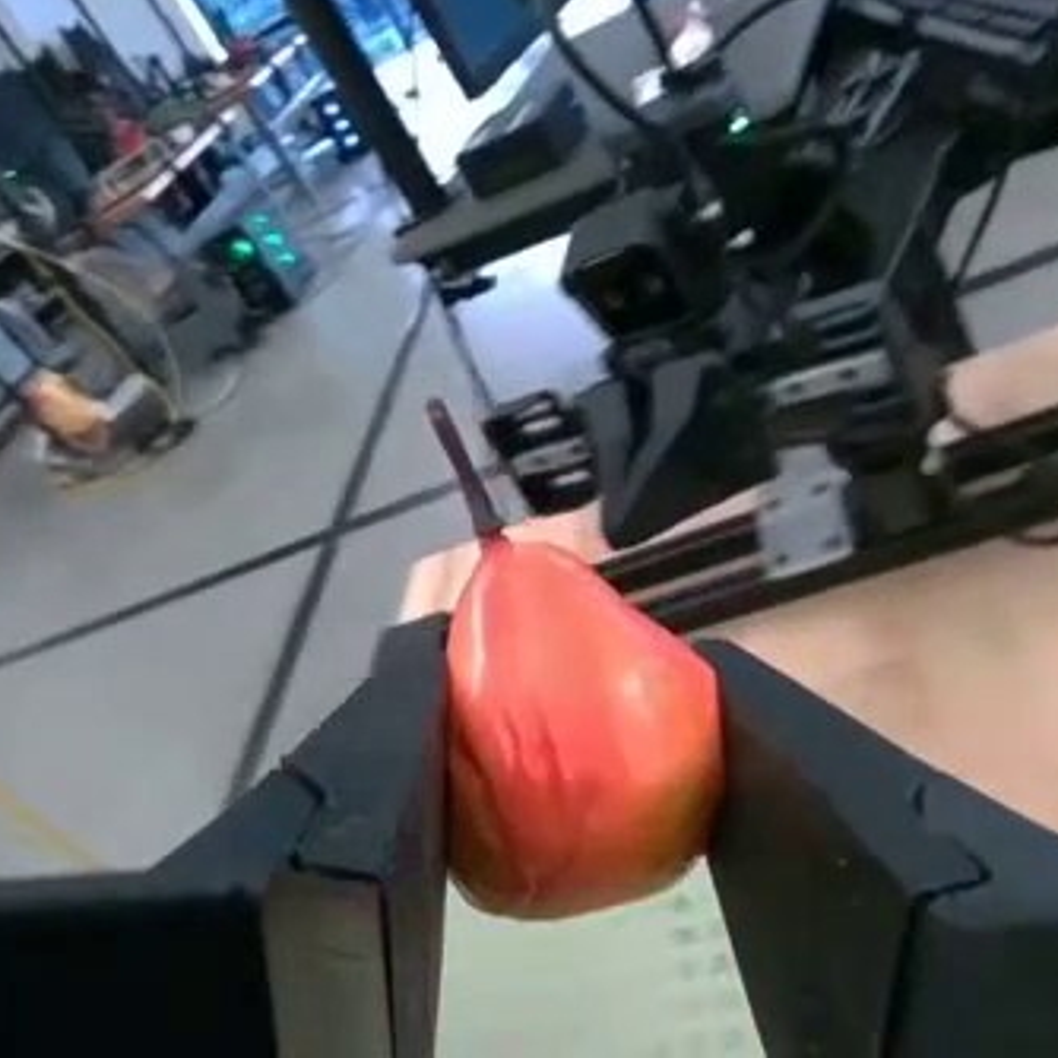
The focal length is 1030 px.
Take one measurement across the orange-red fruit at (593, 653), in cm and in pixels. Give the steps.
True span ≈ 2.3 cm
Endpoints: (447, 661), (691, 649)
Span in pixels = sqrt((691 - 447)^2 + (661 - 649)^2) = 244 px
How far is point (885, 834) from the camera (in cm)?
6.6
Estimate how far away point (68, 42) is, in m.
5.58
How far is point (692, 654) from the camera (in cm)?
9.8
